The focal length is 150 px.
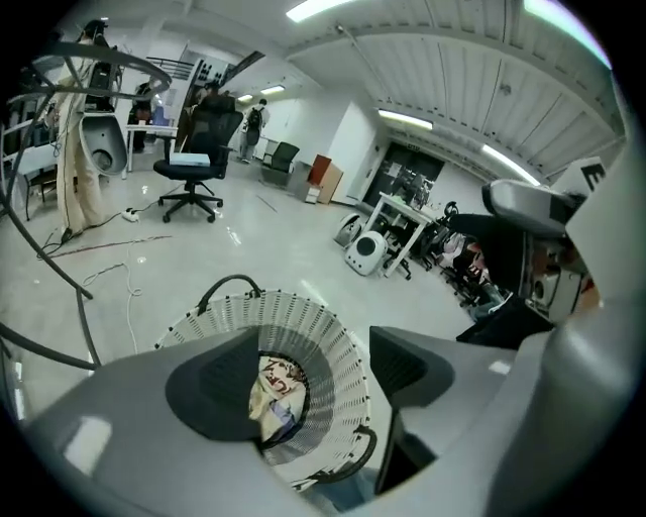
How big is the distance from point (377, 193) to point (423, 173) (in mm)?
1630

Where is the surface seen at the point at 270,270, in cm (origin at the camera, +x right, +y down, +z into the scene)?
(-32.9, 10.1, 101.6)

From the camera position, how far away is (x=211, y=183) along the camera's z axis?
6.569 feet

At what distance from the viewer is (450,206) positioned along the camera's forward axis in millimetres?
1412

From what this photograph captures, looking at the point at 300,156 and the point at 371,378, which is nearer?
the point at 371,378

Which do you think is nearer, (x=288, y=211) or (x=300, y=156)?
(x=288, y=211)

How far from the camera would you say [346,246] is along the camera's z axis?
176.8cm

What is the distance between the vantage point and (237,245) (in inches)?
42.57

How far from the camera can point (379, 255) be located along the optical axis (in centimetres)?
132.1

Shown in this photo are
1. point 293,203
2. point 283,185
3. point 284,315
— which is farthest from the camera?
point 283,185

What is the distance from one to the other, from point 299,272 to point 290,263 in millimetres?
115

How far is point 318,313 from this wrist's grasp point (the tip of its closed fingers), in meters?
0.308

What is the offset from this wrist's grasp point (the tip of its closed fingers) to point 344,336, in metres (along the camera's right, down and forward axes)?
(0.059, 0.150, 0.241)

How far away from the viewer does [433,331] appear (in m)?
1.113

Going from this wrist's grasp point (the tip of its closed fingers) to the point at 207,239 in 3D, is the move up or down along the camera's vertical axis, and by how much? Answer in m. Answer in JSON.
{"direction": "up", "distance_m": 0.170}

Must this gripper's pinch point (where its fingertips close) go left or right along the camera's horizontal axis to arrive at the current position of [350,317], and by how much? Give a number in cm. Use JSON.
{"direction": "right", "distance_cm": 20.6}

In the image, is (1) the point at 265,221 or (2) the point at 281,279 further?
(1) the point at 265,221

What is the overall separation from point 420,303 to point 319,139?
3.624 metres

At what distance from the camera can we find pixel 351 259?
4.752 ft

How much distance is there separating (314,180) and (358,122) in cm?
178.0

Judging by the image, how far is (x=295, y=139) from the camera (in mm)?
3351

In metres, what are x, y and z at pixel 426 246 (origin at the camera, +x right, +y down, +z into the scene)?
(1.350, -0.107, 1.657)

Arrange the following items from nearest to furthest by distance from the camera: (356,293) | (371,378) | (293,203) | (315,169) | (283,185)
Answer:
(371,378) → (356,293) → (293,203) → (315,169) → (283,185)

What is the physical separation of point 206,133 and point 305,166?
220.5 cm

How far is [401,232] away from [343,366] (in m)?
1.883

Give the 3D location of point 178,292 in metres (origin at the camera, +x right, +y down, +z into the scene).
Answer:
(-0.702, 0.186, 0.595)

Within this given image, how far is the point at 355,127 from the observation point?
2.843m
